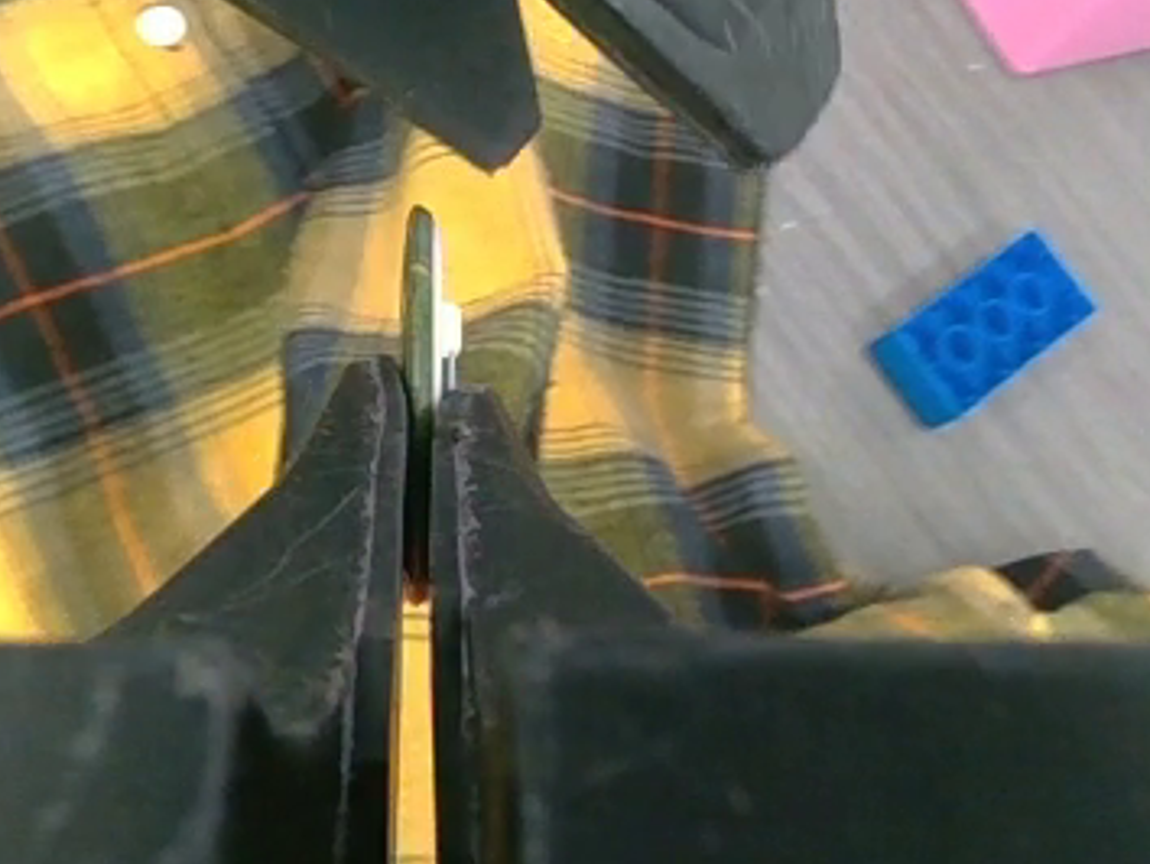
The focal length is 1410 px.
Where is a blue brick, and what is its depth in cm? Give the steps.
Location: (985, 326)
Endpoints: (952, 287), (1014, 374)
Span in the image = √((1014 − 952)² + (374 − 287)²) = 107 px
Physical span ≈ 3.2 cm
Depth = focal length × physical span / span in the image = 1410 × 3.2 / 107 = 42.2 cm
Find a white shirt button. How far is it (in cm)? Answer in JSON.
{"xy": [164, 27], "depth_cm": 41.0}
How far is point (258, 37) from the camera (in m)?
0.41
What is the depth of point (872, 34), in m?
0.48
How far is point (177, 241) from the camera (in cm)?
37.7
